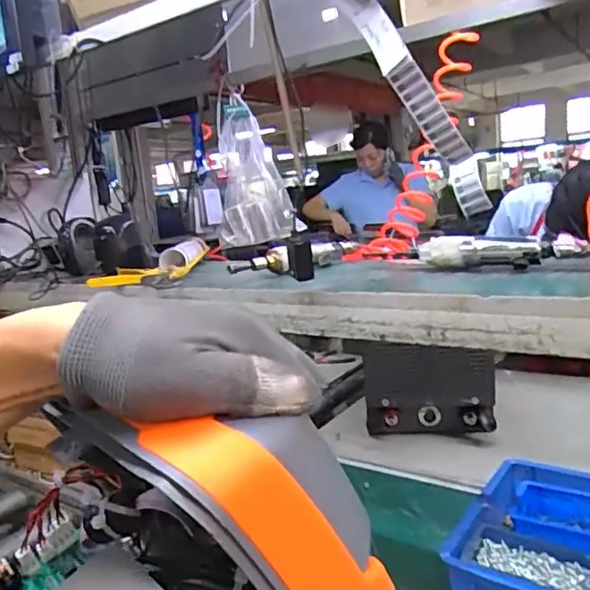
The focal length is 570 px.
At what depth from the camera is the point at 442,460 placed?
3.691ft

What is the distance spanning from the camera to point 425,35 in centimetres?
95.4

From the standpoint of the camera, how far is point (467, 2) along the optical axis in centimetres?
94.3

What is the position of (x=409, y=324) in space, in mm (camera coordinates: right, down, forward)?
(131, 33, 658)

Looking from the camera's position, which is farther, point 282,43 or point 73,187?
point 73,187

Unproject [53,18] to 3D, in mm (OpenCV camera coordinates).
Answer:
(-370, -422, 840)

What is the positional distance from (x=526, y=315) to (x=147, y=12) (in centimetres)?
58.0

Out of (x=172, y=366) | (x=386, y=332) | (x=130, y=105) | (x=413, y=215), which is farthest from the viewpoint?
(x=130, y=105)

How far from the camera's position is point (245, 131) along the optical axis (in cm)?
121.6

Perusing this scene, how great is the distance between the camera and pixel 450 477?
1.073m

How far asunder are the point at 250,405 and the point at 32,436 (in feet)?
3.485

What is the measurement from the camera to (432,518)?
93.2 centimetres

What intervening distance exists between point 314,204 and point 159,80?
5.566 ft

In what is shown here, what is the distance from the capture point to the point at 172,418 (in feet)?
0.781

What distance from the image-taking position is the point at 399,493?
3.300 ft

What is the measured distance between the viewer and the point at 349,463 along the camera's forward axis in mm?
1126

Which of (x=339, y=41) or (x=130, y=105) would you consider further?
(x=130, y=105)

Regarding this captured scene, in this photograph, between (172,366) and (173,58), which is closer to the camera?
(172,366)

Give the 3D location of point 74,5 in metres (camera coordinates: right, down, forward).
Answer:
(-0.295, -0.386, 0.738)

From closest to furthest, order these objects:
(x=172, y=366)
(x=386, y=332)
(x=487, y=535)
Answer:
(x=172, y=366) → (x=386, y=332) → (x=487, y=535)

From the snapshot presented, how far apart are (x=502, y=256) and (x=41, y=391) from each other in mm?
653

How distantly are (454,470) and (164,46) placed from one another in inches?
40.28

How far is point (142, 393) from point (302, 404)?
0.068 m
